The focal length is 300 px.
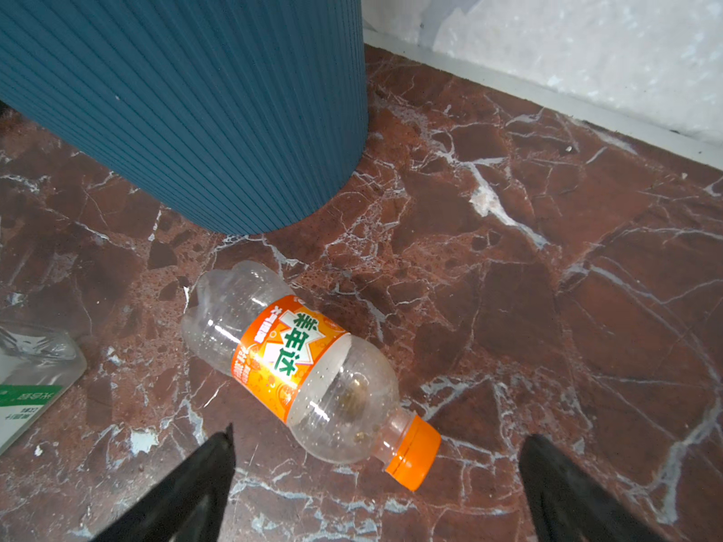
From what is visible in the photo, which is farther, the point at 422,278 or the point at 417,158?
the point at 417,158

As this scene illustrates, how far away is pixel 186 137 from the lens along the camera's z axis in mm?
155

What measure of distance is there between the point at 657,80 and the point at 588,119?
53 mm

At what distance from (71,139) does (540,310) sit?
0.285 m

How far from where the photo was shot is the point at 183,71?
0.129m

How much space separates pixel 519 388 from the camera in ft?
0.621

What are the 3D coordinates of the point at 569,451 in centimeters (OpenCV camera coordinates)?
(12.3, 10.0, 17.5)

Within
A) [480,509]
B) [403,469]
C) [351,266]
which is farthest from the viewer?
[351,266]

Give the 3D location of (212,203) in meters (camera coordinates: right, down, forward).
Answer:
(-0.099, -0.042, 0.208)

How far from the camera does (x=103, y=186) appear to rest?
0.295 m

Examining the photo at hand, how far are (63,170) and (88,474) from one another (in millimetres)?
264

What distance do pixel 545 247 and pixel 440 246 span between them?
74 mm

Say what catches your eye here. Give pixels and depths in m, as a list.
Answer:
- orange-labelled bottle [297, 370]: 0.154 m
- bin [185, 118]: 0.146 m

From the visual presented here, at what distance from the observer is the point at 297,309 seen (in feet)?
0.566

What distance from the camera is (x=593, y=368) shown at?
186 mm

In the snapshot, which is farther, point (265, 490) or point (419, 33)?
point (419, 33)

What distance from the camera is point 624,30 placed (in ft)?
0.733

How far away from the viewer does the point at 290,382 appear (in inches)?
6.00
